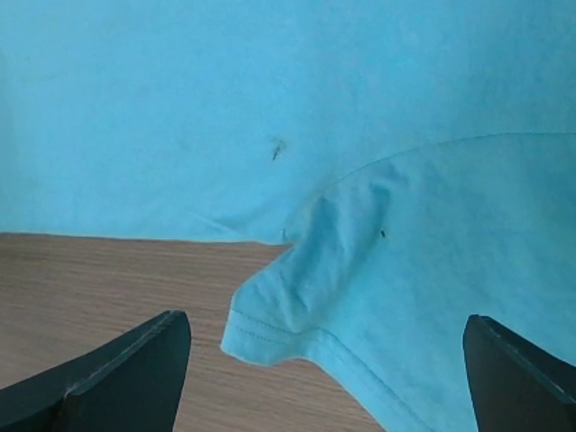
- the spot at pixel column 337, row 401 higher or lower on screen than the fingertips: lower
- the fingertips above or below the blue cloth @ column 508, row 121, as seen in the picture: below
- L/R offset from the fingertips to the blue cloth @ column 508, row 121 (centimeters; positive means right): 7
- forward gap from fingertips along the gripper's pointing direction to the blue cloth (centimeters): 9
